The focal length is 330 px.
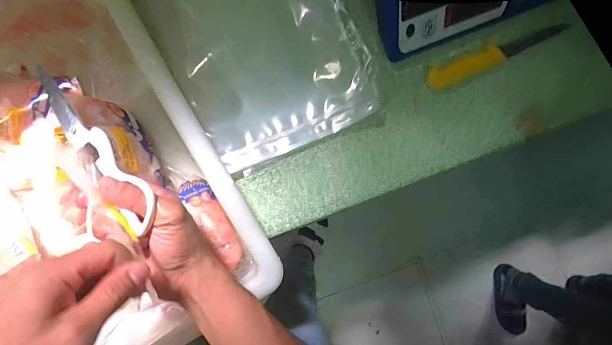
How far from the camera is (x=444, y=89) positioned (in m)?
0.52

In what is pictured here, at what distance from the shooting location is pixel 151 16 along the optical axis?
0.48 meters

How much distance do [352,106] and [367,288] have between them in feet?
3.42

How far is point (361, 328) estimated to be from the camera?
4.336 ft

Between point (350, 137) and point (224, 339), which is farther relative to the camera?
point (350, 137)

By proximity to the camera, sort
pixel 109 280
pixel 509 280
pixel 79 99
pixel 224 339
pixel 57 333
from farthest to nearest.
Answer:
pixel 509 280, pixel 79 99, pixel 224 339, pixel 109 280, pixel 57 333

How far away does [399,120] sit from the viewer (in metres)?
0.51

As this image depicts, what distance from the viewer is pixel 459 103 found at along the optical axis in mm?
519

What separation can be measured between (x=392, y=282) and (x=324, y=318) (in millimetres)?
308

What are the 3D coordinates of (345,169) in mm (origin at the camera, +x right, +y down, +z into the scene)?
(60, -4, 501)

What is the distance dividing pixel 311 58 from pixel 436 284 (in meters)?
1.19

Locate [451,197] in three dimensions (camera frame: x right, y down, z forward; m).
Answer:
(0.679, 0.115, 1.538)

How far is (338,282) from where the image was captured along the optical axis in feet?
4.34

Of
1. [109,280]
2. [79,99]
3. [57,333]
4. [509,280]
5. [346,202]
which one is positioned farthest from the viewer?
[509,280]

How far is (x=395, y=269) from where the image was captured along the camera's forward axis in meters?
1.34

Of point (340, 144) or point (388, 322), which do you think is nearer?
point (340, 144)

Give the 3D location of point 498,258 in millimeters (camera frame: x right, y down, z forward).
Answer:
(784, 349, 1349)

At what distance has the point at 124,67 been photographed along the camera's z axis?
460mm

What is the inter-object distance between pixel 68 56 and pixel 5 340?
1.316ft

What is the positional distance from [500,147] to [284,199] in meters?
0.34

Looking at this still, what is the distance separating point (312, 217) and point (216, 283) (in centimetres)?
20.0

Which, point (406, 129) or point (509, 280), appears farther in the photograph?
point (509, 280)

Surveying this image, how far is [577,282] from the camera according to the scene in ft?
4.40
